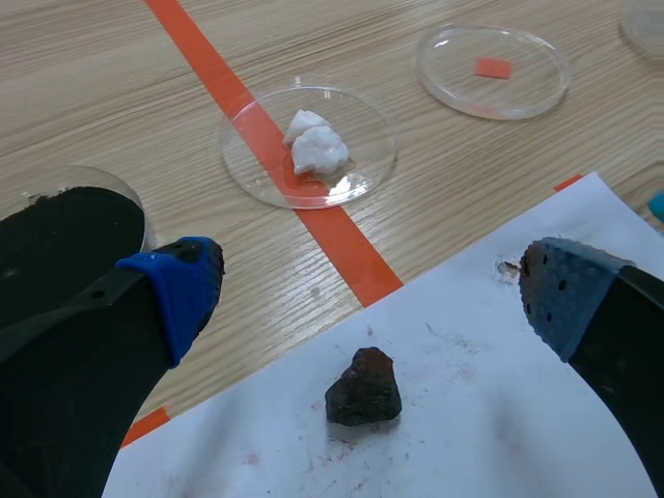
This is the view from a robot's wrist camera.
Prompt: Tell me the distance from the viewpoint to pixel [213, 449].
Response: about 136 mm

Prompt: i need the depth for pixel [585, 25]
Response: about 283 mm

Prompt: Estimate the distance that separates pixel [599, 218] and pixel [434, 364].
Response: about 111 mm

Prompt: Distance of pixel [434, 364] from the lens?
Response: about 152 mm

